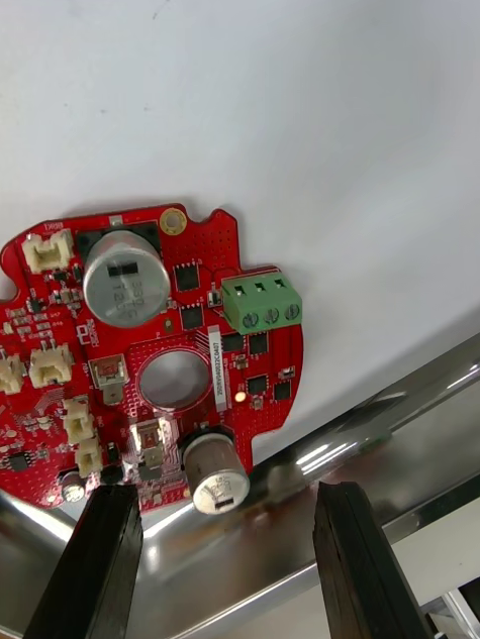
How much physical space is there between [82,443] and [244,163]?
0.08 metres

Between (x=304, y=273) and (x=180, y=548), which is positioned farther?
(x=180, y=548)

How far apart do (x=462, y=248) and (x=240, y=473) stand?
0.09 meters

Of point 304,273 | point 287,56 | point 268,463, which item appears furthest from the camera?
point 268,463

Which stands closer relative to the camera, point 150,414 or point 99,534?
point 99,534

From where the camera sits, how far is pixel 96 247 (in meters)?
0.08

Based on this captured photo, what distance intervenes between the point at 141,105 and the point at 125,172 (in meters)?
0.01

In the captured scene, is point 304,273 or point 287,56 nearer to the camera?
point 287,56

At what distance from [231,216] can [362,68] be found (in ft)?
0.14

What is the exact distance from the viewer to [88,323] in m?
0.09

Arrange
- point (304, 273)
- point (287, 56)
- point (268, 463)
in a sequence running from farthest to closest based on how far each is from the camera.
point (268, 463) → point (304, 273) → point (287, 56)

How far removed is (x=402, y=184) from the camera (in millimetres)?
99

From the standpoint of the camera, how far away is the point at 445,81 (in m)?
0.09

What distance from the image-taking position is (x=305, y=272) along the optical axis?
0.345 ft

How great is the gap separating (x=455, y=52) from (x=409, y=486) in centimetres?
11.1

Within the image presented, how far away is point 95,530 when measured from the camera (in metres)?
0.09

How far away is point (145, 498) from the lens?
11.9cm

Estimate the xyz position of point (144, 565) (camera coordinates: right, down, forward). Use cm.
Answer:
(-3.3, 8.5, 13.8)

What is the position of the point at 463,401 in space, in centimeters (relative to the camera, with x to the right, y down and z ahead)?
(6.6, 2.4, 11.9)

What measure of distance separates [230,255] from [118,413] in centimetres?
5.1

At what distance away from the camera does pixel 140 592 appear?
135mm

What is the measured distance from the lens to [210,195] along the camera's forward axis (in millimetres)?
92

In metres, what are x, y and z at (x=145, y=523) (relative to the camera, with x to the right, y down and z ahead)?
(-0.033, 0.070, 0.137)
